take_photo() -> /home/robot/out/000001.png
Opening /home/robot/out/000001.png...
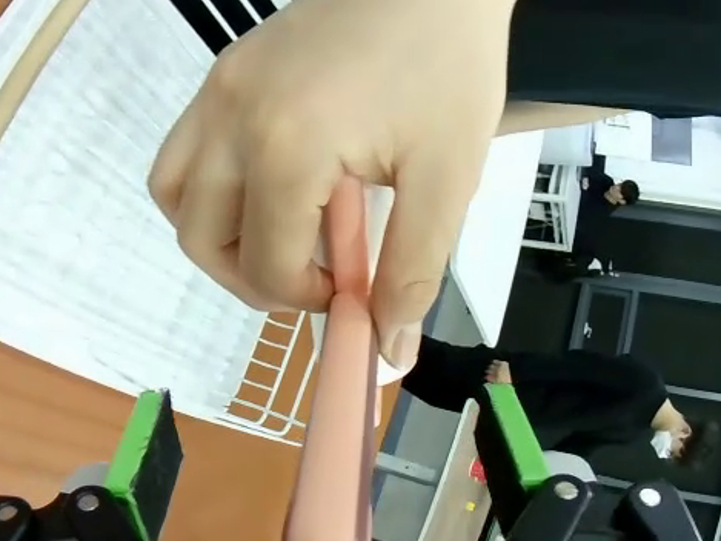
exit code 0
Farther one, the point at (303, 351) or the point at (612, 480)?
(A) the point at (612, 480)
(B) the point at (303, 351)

(A)

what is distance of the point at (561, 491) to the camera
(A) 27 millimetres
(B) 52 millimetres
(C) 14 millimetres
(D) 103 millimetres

(D)

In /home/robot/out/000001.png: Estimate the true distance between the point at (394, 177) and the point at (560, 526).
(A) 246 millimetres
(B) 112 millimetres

(B)

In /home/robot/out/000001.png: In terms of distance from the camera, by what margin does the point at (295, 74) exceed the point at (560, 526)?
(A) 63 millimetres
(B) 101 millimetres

(A)

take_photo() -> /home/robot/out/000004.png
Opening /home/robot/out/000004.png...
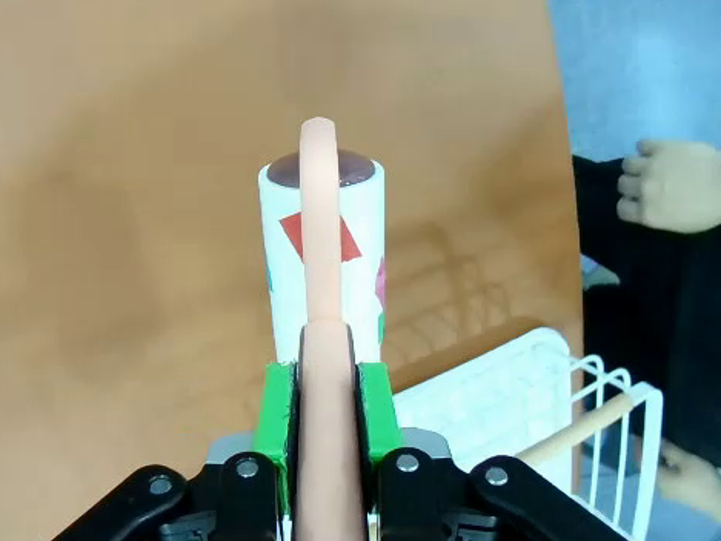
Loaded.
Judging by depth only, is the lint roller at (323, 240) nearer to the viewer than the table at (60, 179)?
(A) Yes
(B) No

(A)

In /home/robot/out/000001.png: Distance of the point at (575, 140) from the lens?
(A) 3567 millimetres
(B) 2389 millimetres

(A)

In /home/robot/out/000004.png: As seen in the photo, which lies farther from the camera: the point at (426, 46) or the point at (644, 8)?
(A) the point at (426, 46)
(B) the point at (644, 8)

(B)

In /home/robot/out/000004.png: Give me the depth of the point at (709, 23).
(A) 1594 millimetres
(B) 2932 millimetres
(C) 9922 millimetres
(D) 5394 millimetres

(A)

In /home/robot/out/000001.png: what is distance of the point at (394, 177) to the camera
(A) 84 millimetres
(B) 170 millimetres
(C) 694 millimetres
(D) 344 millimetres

(B)

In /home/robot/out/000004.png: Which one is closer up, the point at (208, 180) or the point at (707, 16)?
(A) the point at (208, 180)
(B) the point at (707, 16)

(A)

